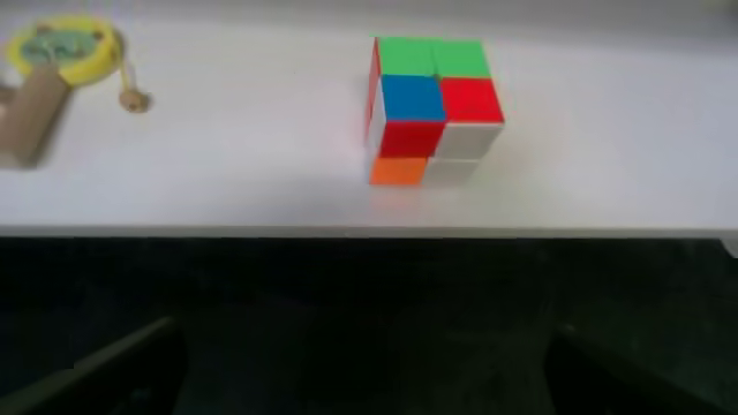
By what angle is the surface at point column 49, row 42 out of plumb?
84 degrees
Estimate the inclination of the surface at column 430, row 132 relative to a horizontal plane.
87 degrees
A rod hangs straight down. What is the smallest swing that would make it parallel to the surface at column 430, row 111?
88 degrees
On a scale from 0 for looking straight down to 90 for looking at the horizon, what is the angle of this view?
28 degrees
